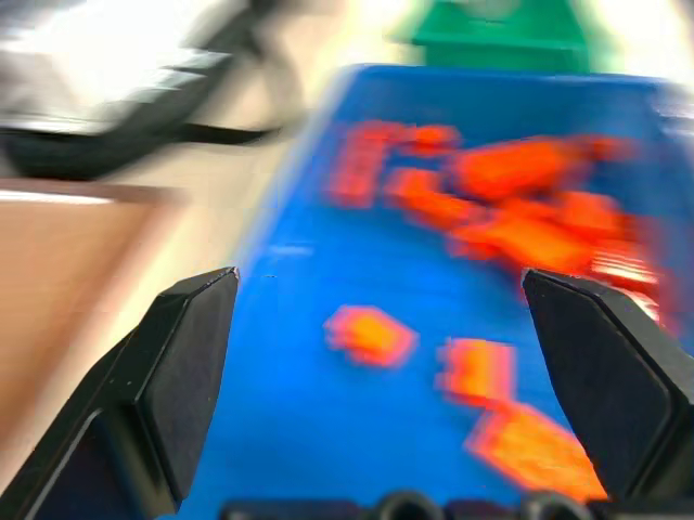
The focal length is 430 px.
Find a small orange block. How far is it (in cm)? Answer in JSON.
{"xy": [478, 374], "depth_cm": 20.4}
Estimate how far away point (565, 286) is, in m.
0.086
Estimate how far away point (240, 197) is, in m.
0.322
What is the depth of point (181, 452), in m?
0.070
